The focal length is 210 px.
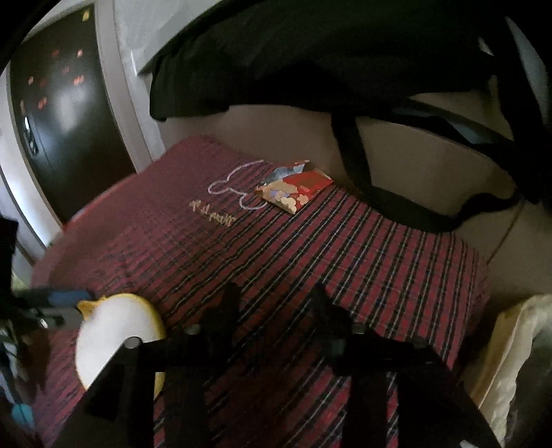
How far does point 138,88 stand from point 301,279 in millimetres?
822

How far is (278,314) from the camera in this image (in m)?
0.160

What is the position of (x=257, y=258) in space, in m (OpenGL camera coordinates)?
(-0.016, -0.024, -0.205)

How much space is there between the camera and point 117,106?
0.492 m

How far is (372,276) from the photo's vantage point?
0.171 m

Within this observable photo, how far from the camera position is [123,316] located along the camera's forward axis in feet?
0.469

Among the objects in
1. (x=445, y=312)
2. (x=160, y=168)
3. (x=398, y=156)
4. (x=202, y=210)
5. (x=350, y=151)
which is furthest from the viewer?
(x=160, y=168)

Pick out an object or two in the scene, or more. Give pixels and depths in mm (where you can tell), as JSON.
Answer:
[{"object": "black strap", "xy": [362, 179], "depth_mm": 242}, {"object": "red plaid bedspread", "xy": [345, 262], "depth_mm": 187}, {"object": "crumpled red snack wrapper", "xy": [295, 188], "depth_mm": 264}, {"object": "pale cushion", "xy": [514, 362]}]

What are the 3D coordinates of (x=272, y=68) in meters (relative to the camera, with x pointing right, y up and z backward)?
(-0.002, 0.204, -0.204)

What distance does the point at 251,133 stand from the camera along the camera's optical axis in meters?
0.353

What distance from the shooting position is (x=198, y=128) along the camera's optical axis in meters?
0.471

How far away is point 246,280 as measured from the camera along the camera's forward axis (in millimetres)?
188

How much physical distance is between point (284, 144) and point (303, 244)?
18.4 cm

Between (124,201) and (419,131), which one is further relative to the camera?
(124,201)

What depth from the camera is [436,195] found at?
0.609 feet

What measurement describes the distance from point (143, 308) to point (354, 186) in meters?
0.271

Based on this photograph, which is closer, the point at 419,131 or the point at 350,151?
the point at 419,131

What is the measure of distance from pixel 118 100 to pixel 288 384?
2.870 feet
